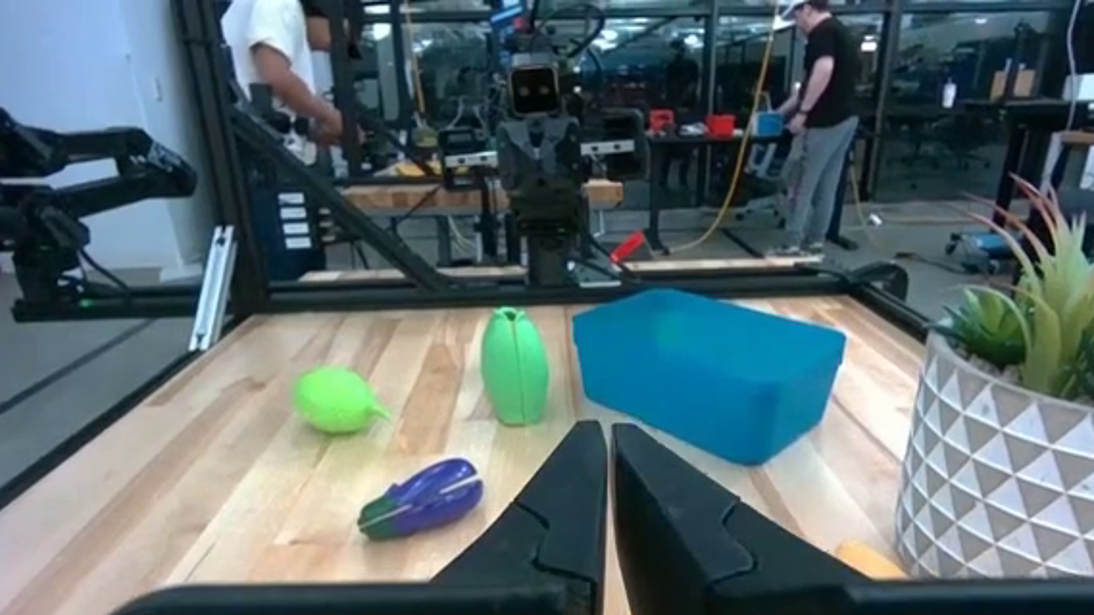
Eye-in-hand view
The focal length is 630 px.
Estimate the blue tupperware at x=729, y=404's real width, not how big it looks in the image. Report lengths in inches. ~7.7 inches
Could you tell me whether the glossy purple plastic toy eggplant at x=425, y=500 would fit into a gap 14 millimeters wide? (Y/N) N
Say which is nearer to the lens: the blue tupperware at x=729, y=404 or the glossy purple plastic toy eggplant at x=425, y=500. the glossy purple plastic toy eggplant
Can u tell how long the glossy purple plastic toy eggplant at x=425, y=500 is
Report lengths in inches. ~2.8 inches
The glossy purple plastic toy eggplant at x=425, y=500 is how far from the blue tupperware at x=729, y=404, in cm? ~20.7 centimeters
